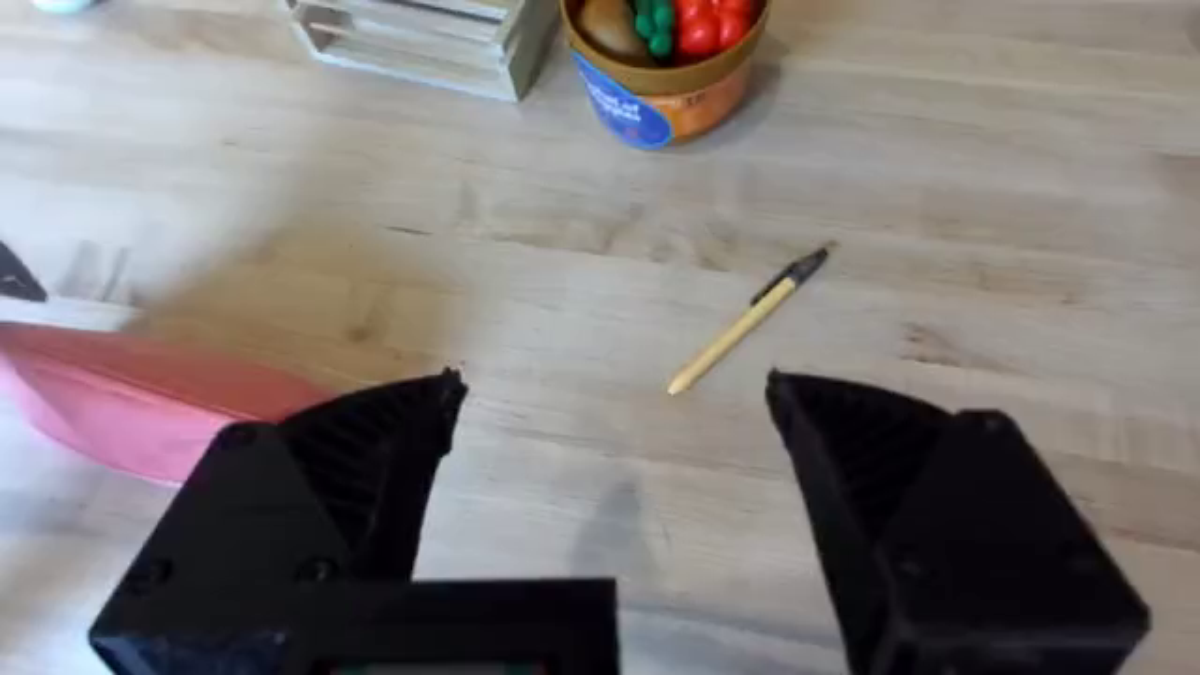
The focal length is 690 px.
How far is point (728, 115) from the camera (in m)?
0.520
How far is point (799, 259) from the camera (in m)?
0.473
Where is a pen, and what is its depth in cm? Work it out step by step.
Position in the image: (747, 321)
Edges: (672, 394), (825, 244)
Size in the image = √((825 − 672)² + (394 − 244)²) = 214 px
True size ≈ 14.8 cm
Depth = focal length × true size / size in the image = 690 × 14.8 / 214 = 47.7 cm
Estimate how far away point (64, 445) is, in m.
0.429
